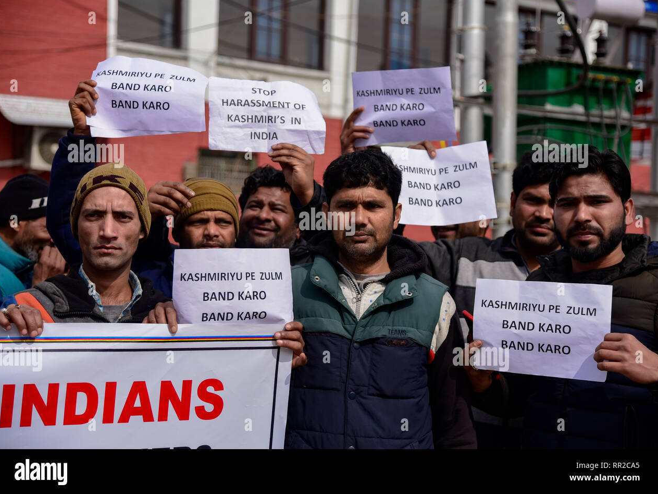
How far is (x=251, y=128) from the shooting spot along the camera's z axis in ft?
10.4

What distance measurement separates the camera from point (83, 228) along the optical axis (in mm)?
2658

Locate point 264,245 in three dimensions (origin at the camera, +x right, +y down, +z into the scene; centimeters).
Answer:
(-34, -1, 370)

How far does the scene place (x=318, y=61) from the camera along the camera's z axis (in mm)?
13377

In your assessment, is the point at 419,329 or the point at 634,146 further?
the point at 634,146

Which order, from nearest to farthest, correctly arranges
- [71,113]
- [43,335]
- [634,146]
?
1. [43,335]
2. [71,113]
3. [634,146]

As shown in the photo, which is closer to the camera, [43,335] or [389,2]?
[43,335]

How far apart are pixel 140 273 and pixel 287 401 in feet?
3.55

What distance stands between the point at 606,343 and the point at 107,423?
1.79 meters

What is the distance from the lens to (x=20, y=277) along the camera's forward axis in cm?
374

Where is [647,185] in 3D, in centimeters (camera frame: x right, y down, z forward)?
(706, -136, 1534)

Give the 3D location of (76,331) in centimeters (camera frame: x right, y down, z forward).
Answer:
(-90, 30, 245)

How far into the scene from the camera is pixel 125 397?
2.50m

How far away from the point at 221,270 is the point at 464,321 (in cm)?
114

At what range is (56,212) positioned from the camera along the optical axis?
301 cm

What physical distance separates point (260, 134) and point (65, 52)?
28.3 ft

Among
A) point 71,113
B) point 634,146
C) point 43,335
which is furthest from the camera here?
point 634,146

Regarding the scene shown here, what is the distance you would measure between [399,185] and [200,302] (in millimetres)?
958

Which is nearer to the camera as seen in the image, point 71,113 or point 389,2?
point 71,113

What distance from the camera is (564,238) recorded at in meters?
2.78

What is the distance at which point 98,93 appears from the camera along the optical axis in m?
3.01

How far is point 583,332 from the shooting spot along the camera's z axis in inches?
99.2

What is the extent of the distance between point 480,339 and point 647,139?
1445 centimetres
